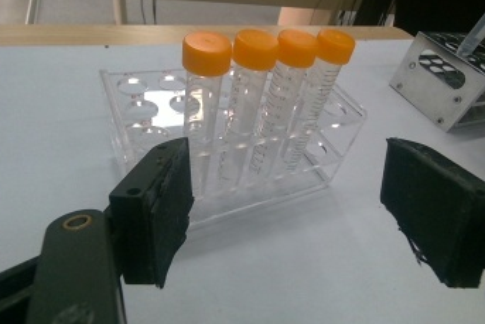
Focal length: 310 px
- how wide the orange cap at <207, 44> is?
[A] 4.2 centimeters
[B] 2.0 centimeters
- B
